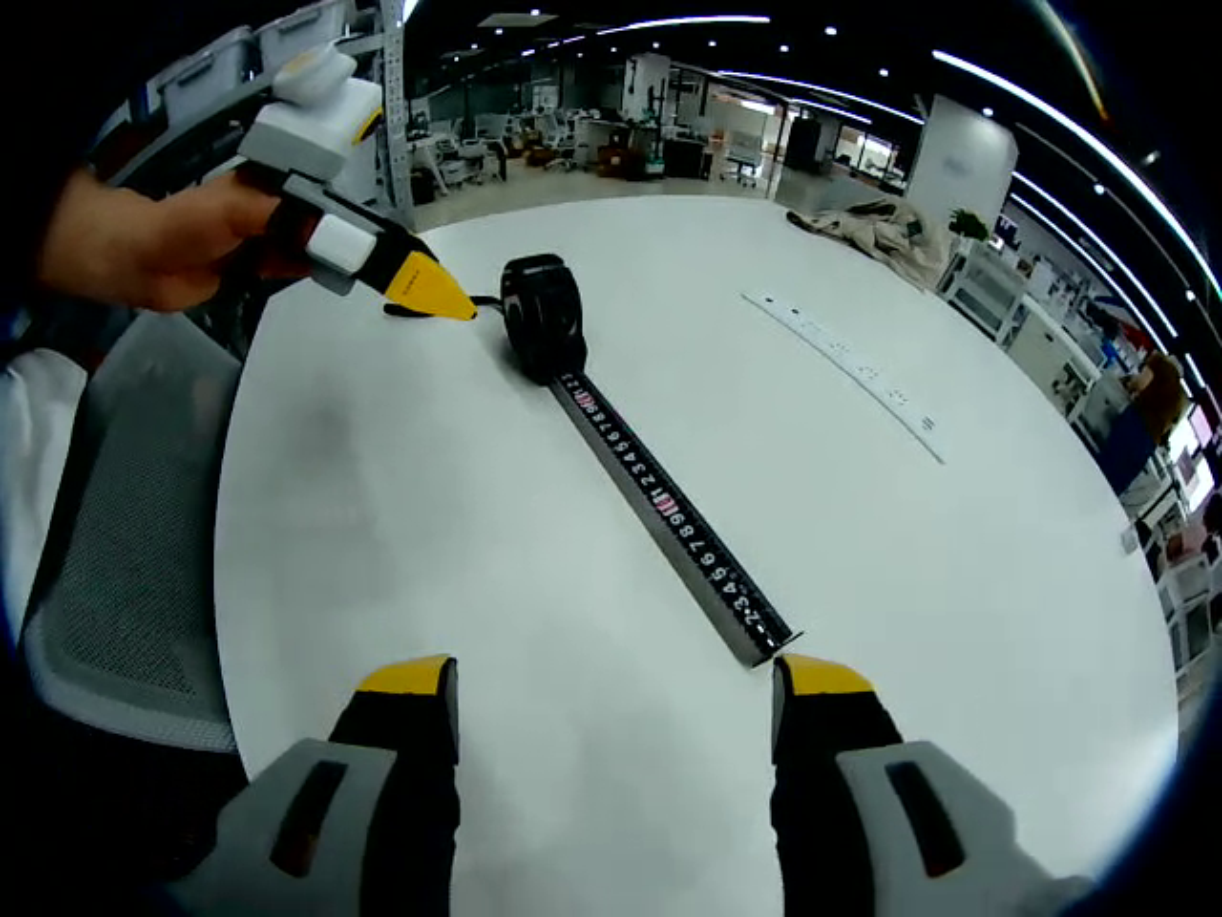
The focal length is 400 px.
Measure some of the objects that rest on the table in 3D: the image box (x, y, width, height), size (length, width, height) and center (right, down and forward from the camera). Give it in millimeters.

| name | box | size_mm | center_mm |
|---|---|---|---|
| black tape measure | [500, 254, 298, 411] | [289, 45, 81] | [8, -20, 227] |

